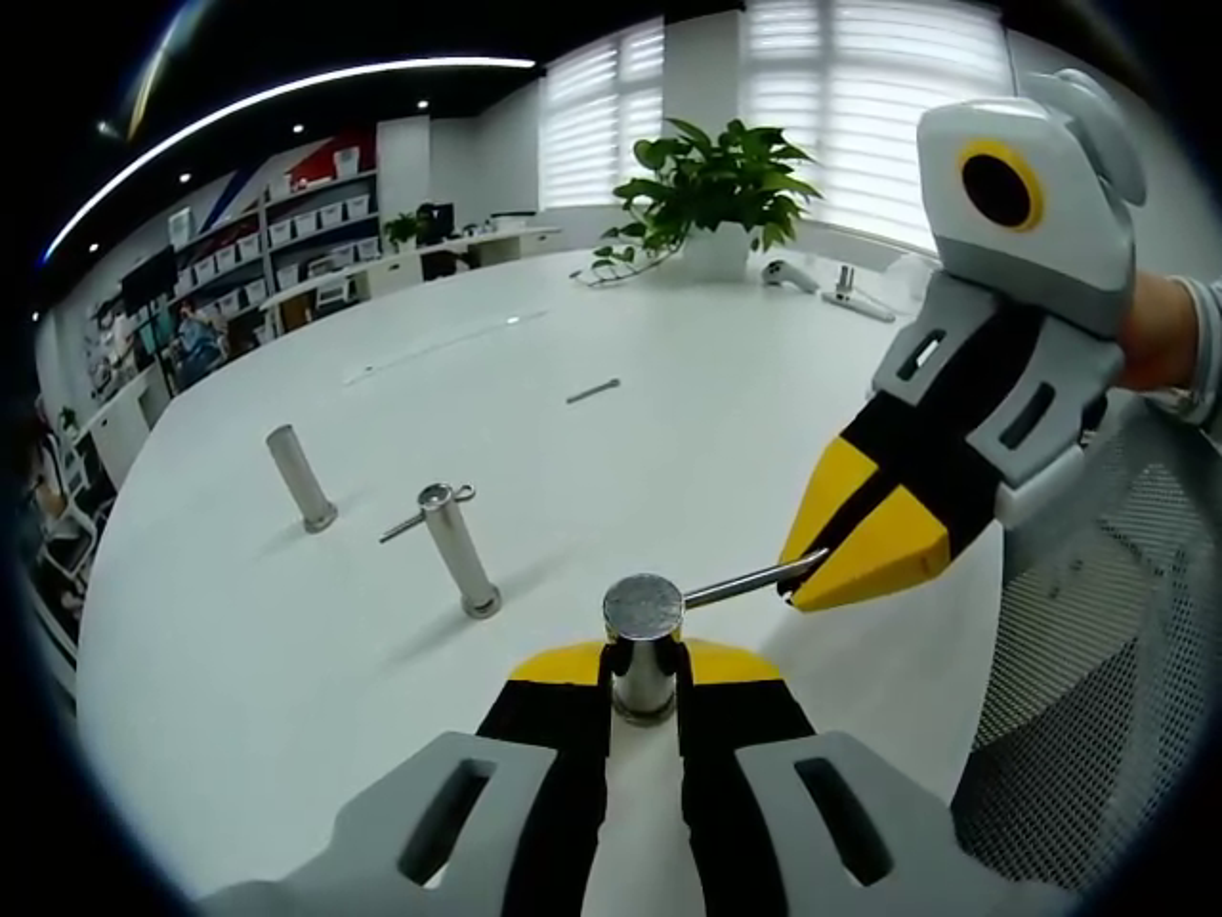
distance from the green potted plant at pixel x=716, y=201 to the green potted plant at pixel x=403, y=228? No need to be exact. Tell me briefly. About 2.93 metres.
